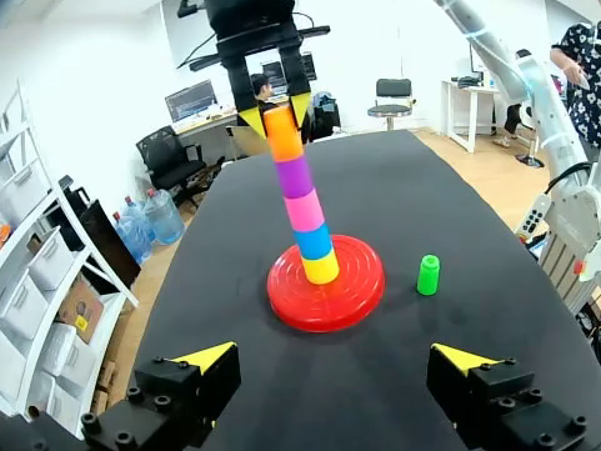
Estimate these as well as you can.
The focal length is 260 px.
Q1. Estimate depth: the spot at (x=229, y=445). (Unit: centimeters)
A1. Maybe 21.3 cm.

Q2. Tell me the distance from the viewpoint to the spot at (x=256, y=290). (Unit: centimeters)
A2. The camera is 40.5 cm from the spot at (x=256, y=290).

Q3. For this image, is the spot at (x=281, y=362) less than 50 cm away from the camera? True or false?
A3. true

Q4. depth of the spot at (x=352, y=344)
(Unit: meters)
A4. Depth: 0.291 m.

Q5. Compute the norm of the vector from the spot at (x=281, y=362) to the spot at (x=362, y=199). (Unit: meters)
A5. About 0.377 m apart.

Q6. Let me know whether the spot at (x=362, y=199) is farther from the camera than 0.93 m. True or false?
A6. false

